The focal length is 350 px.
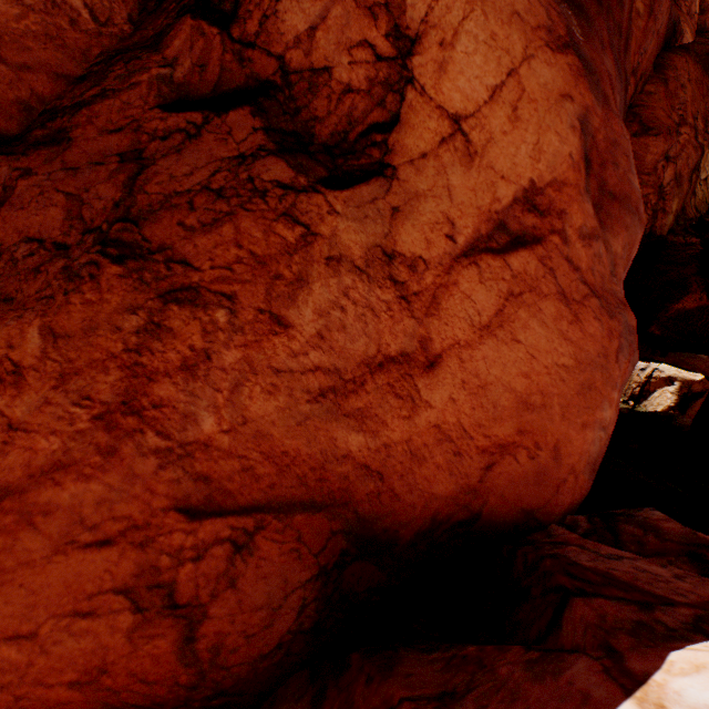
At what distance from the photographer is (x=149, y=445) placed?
4785 millimetres

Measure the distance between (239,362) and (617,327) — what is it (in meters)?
8.27

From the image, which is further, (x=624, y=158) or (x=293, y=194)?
(x=624, y=158)

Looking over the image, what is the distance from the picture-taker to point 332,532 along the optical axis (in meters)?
6.25

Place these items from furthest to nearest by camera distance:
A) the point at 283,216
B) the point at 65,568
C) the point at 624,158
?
the point at 624,158 → the point at 283,216 → the point at 65,568

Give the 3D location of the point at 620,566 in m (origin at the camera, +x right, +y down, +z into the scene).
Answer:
(4.02, 3.20, 5.36)

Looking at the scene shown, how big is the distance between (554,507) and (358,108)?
30.2ft

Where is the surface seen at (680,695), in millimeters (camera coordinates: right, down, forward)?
(2783, 2905, 3023)

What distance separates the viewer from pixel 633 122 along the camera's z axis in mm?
17766

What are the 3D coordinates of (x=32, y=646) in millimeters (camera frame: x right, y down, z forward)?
(-3580, 3247, 3943)

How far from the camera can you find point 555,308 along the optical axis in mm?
7293

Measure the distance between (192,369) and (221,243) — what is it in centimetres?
205

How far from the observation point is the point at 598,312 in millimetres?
7883

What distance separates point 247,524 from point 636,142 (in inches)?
950

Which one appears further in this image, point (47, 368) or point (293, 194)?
point (293, 194)

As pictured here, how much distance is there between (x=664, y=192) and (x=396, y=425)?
22.0 meters

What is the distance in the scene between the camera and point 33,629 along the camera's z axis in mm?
3926

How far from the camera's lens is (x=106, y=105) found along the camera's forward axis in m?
7.25

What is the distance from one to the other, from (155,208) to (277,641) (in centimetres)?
720

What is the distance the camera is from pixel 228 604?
5.07 metres

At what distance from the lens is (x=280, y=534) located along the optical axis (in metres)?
5.54

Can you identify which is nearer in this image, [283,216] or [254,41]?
[283,216]

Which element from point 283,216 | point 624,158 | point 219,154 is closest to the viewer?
point 283,216
